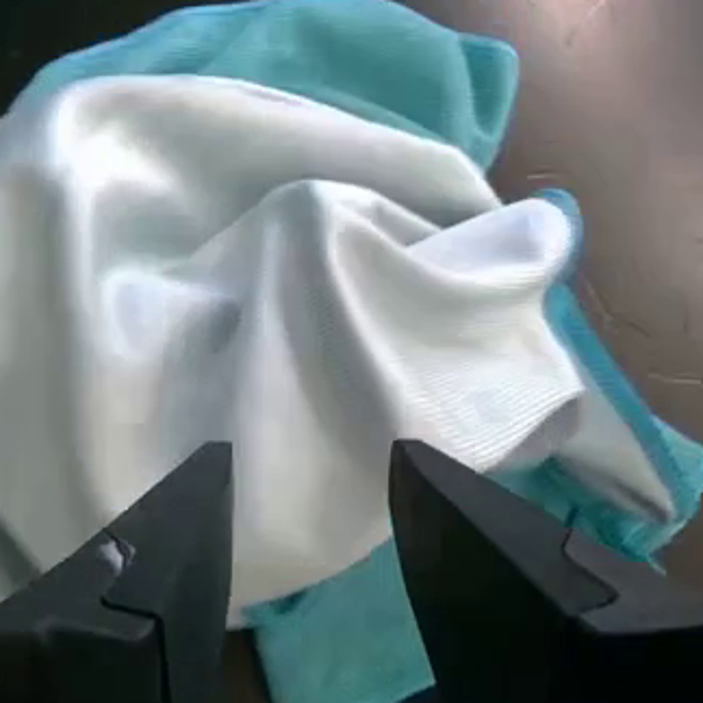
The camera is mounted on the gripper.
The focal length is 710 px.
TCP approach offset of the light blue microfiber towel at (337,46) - 0.177 meters
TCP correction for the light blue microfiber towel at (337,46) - 0.015 meters right / 0.071 meters up
